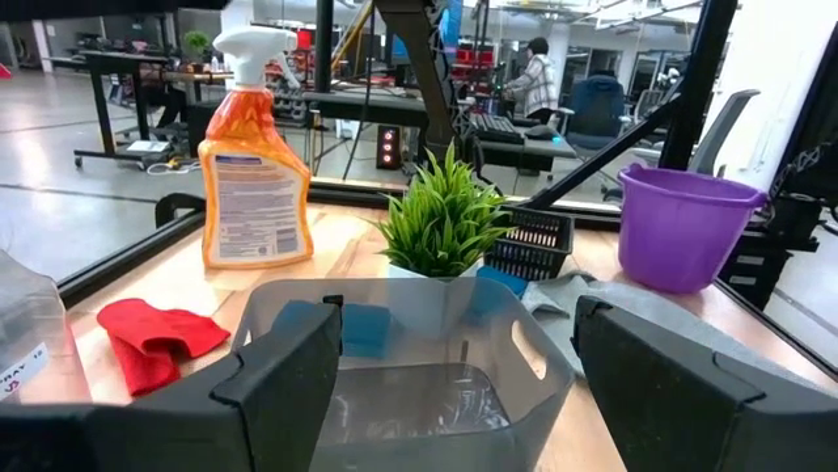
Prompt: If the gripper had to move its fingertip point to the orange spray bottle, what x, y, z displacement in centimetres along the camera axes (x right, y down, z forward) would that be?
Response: (-19.3, -9.1, 36.0)

